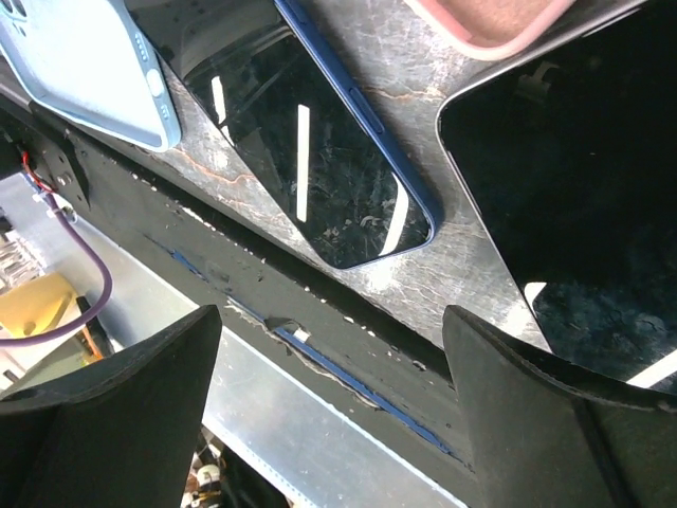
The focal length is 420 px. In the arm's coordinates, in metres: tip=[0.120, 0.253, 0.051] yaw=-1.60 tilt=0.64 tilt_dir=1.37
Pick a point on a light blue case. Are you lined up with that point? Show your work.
Light blue case: at (78, 55)
Spot straight below the gripper: (382, 257)
Gap right in the image ~ -0.197 m
Gap up in the image ~ 0.042 m
Image right, in the arm's axes = (cos(yaw), sin(yaw)) = (cos(-1.60), sin(-1.60)) = (-0.029, -1.000)
Image up, in the arm's axes = (-sin(yaw), cos(yaw)) = (1.000, -0.029)
Move = gap right * image right + gap up * image up = -0.197 * (-0.029, -1.000) + 0.042 * (1.000, -0.029) = (0.048, 0.196) m
Target = tip + move = (0.120, 0.253) + (0.048, 0.196) = (0.168, 0.449) m
Distance to move = sqrt(0.048**2 + 0.196**2) = 0.202 m
Lined up (within 0.02 m)? 0.202 >= 0.02, so no
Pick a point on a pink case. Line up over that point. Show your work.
Pink case: at (485, 29)
Spot straight below the gripper: (382, 257)
Gap right in the image ~ 0.021 m
Gap up in the image ~ 0.088 m
Image right, in the arm's axes = (cos(yaw), sin(yaw)) = (cos(-1.60), sin(-1.60)) = (-0.029, -1.000)
Image up, in the arm's axes = (-sin(yaw), cos(yaw)) = (1.000, -0.029)
Move = gap right * image right + gap up * image up = 0.021 * (-0.029, -1.000) + 0.088 * (1.000, -0.029) = (0.087, -0.024) m
Target = tip + move = (0.120, 0.253) + (0.087, -0.024) = (0.207, 0.229) m
Distance to move = sqrt(0.087**2 + (-0.024)**2) = 0.090 m
Lined up before the move (within 0.02 m)? 0.090 >= 0.02, so no
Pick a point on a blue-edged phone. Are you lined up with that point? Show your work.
Blue-edged phone: at (252, 58)
Spot straight below the gripper: (382, 257)
Gap right in the image ~ -0.056 m
Gap up in the image ~ 0.067 m
Image right, in the arm's axes = (cos(yaw), sin(yaw)) = (cos(-1.60), sin(-1.60)) = (-0.029, -1.000)
Image up, in the arm's axes = (-sin(yaw), cos(yaw)) = (1.000, -0.029)
Move = gap right * image right + gap up * image up = -0.056 * (-0.029, -1.000) + 0.067 * (1.000, -0.029) = (0.069, 0.054) m
Target = tip + move = (0.120, 0.253) + (0.069, 0.054) = (0.189, 0.307) m
Distance to move = sqrt(0.069**2 + 0.054**2) = 0.088 m
Lined up (within 0.02 m)? 0.088 >= 0.02, so no
